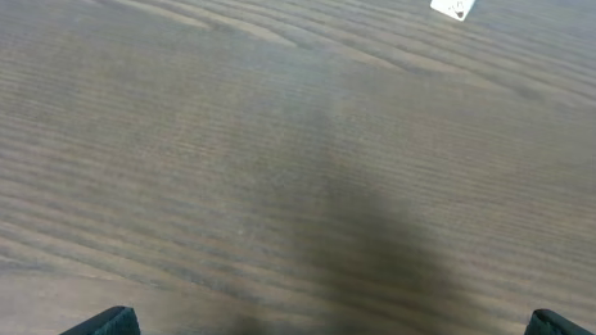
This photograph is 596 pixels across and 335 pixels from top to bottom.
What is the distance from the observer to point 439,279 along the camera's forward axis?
8.02 inches

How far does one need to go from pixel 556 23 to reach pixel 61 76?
0.377 m

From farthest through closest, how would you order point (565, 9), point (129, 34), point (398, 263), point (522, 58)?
1. point (565, 9)
2. point (522, 58)
3. point (129, 34)
4. point (398, 263)

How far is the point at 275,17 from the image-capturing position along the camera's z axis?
12.01 inches

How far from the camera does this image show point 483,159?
250 mm

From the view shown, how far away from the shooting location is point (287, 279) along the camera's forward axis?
19.7 centimetres

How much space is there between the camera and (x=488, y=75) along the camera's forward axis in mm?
295

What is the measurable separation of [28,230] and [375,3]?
277 mm

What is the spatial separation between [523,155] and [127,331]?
247mm

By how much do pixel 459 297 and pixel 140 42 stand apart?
0.242 metres

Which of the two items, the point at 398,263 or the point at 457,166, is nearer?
the point at 398,263

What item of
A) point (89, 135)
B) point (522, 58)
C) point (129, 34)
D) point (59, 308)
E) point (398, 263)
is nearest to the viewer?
point (59, 308)

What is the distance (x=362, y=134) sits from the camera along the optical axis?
25.2 centimetres

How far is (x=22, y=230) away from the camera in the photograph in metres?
0.199

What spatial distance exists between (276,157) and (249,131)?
23mm

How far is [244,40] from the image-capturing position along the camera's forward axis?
288 mm

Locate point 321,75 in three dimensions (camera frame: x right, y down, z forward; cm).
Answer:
(1.6, -6.1, 27.7)

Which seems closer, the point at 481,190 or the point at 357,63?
the point at 481,190

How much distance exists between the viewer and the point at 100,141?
0.757ft

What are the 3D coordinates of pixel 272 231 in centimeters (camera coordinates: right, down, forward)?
(-1.2, 3.2, 21.0)

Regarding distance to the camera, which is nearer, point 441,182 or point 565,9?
point 441,182

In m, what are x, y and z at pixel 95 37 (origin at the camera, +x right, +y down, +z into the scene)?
(-0.127, -0.082, 0.274)

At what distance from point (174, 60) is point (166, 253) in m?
0.129
